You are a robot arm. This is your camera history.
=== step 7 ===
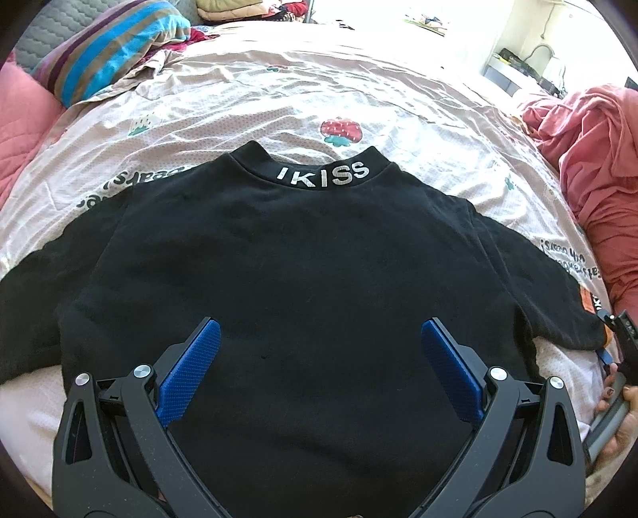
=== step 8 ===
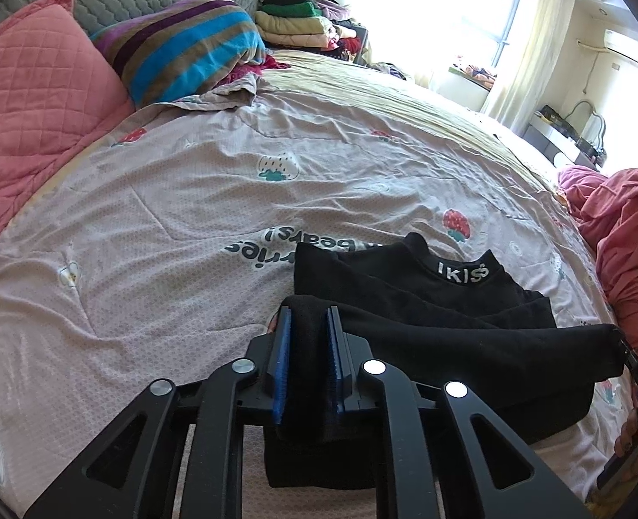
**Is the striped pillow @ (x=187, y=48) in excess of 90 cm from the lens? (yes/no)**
No.

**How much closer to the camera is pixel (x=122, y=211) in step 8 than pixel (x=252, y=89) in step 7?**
7.9 cm.

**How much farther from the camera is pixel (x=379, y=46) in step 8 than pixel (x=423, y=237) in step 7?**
170.8 cm.

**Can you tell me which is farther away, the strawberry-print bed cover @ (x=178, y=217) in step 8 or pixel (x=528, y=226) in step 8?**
Pixel (x=528, y=226) in step 8.

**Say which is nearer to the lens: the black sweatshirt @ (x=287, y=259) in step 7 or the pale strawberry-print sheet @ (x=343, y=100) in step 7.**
The black sweatshirt.

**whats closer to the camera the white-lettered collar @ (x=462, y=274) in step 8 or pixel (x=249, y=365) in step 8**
Pixel (x=249, y=365) in step 8.

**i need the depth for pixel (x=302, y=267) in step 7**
~17.8 cm.

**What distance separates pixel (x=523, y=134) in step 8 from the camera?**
~209.0 cm.

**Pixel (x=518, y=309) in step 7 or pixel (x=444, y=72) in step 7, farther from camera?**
Pixel (x=444, y=72) in step 7.

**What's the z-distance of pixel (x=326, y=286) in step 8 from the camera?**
~22.4 cm.

